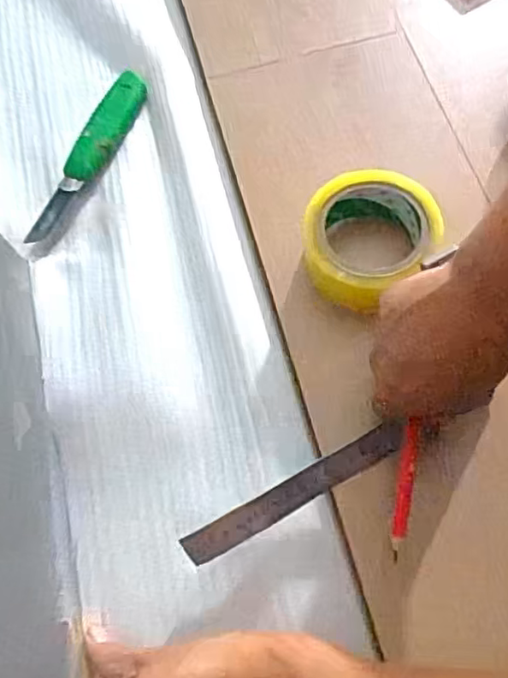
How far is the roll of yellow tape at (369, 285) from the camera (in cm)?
49.3
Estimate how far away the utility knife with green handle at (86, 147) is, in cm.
54.4
